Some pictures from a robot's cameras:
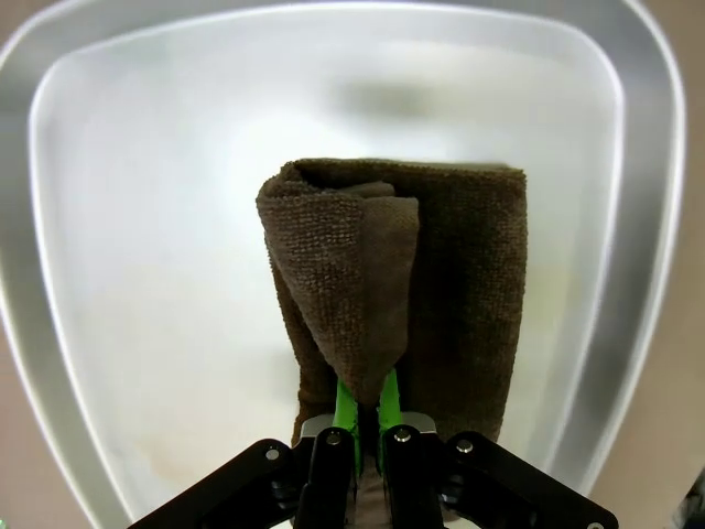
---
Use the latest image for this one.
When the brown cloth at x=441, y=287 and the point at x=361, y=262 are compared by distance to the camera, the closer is the point at x=361, y=262.
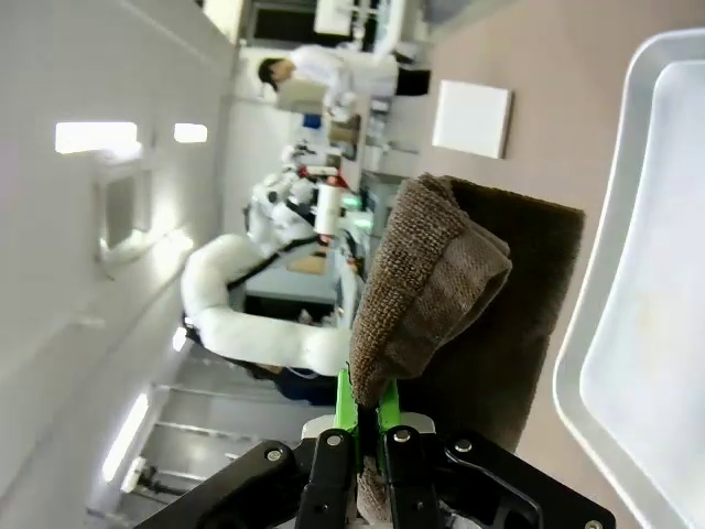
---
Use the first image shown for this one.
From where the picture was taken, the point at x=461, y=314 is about 13 cm away.
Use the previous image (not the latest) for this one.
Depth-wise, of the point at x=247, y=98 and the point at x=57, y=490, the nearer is the point at x=247, y=98.
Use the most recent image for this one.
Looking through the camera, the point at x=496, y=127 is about 55 cm away.
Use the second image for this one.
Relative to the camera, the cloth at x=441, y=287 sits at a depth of 11 cm.
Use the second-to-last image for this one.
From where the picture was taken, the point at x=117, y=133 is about 14 cm away.
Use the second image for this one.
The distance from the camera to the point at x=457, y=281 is 11 cm.
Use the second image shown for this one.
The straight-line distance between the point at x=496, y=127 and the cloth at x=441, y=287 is 53 cm.
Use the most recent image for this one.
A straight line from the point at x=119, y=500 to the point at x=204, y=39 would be 487 cm long.
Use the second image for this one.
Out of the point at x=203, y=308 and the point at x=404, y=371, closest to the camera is the point at x=404, y=371.
